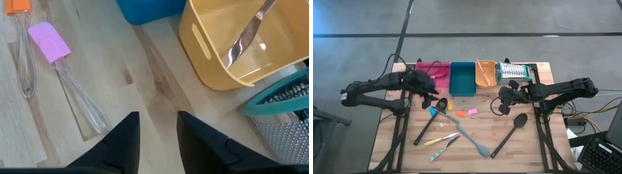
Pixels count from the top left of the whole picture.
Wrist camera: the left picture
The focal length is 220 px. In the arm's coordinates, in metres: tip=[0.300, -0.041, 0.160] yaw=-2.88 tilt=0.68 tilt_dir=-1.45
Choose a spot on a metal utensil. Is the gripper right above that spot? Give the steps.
Metal utensil: at (260, 15)
Spot straight below the gripper: (134, 142)
Error right in the picture ≈ 0.169 m
Error up in the picture ≈ 0.169 m
Picture right, in the arm's axes = (cos(yaw), sin(yaw)) = (cos(-2.88), sin(-2.88)) = (-0.966, -0.259)
Picture up, in the arm's axes = (-sin(yaw), cos(yaw)) = (0.259, -0.966)
Move = error right · picture right + error up · picture up = 0.169 · (-0.966, -0.259) + 0.169 · (0.259, -0.966) = (-0.119, -0.207) m
New position = tip + move = (0.300, -0.041) + (-0.119, -0.207) = (0.181, -0.248) m
Length of the move = √((-0.119)² + (-0.207)²) = 0.239 m
Lined up (within 0.02 m)? 0.239 ≥ 0.02, so no
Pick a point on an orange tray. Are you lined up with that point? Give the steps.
Orange tray: at (213, 16)
Spot straight below the gripper: (134, 142)
Error right in the picture ≈ 0.122 m
Error up in the picture ≈ 0.191 m
Picture right, in the arm's axes = (cos(yaw), sin(yaw)) = (cos(-2.88), sin(-2.88)) = (-0.966, -0.259)
Picture up, in the arm's axes = (-sin(yaw), cos(yaw)) = (0.259, -0.966)
Move = error right · picture right + error up · picture up = 0.122 · (-0.966, -0.259) + 0.191 · (0.259, -0.966) = (-0.068, -0.216) m
New position = tip + move = (0.300, -0.041) + (-0.068, -0.216) = (0.232, -0.257) m
Length of the move = √((-0.068)² + (-0.216)²) = 0.226 m
Lined up (within 0.02 m)? 0.226 ≥ 0.02, so no
